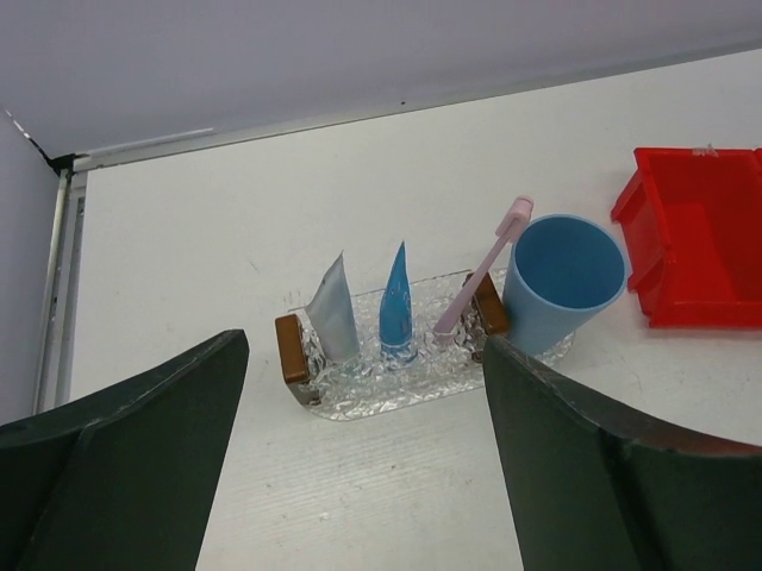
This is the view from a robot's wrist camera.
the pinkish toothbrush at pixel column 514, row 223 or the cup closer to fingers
pinkish toothbrush
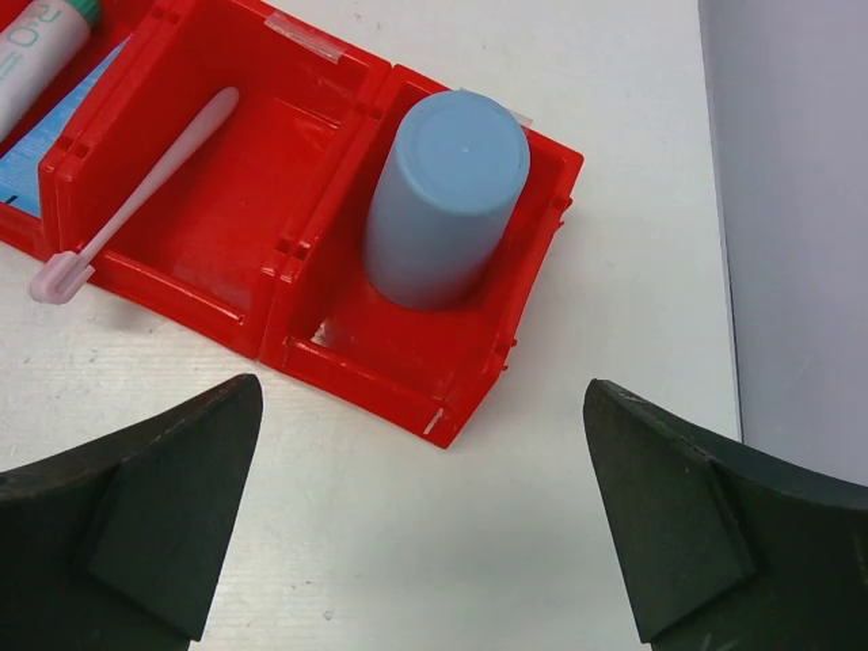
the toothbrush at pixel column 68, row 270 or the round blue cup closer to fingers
round blue cup
